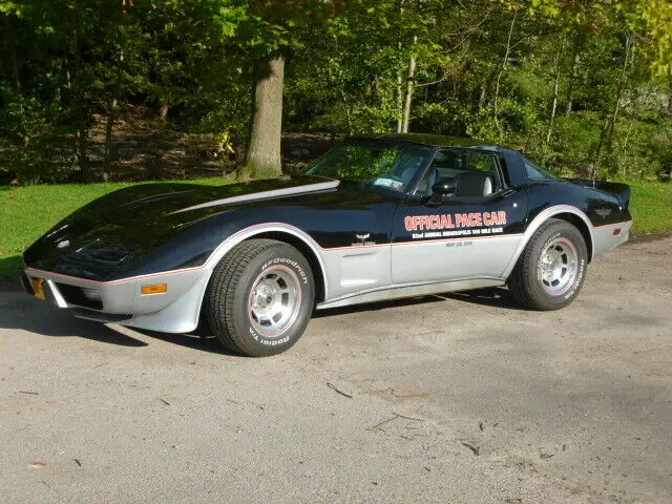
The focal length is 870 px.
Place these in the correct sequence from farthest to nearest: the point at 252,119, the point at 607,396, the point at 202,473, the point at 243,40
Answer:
the point at 252,119 → the point at 243,40 → the point at 607,396 → the point at 202,473

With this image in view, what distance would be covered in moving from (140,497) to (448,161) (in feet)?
13.5

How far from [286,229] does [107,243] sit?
1.13 m

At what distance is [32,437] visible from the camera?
4164mm

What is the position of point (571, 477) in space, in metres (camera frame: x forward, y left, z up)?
(3.97, -1.07, -1.02)

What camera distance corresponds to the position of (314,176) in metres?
6.91

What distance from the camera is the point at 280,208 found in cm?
578

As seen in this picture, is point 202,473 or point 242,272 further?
point 242,272

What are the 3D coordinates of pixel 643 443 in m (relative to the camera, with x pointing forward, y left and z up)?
(4.44, -1.56, -0.97)

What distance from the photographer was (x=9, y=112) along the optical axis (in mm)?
14586

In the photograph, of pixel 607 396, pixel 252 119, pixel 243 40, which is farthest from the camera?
pixel 252 119

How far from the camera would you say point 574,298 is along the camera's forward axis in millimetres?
7504

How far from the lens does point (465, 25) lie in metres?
17.1

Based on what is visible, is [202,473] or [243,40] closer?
[202,473]

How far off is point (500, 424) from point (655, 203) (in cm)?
1163

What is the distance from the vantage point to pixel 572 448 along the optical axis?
14.2ft

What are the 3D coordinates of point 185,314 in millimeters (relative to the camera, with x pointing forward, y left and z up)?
(5363, 924, -383)

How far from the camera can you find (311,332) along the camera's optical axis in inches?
247

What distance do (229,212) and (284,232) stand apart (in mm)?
380

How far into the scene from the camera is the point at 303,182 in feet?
21.7

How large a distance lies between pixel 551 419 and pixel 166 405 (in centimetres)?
207

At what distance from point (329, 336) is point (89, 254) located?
1748 millimetres

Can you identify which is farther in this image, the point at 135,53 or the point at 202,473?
the point at 135,53
